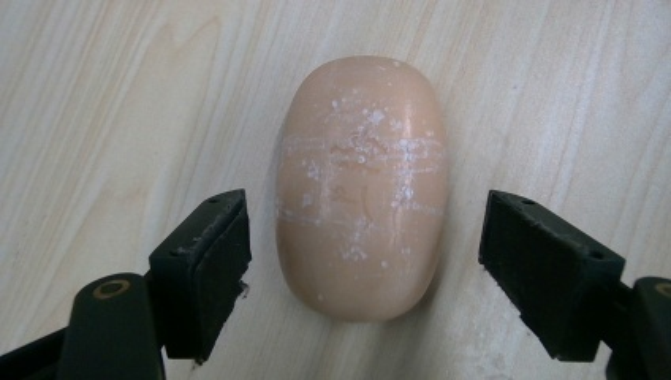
Could you tell me the width of the peach-coloured oval soap bar? Tell me briefly.

The peach-coloured oval soap bar is approximately 5.7 cm in width.

What is the longest dimension of the peach-coloured oval soap bar? Tell me briefly.

End to end, the peach-coloured oval soap bar spans about 9.1 cm.

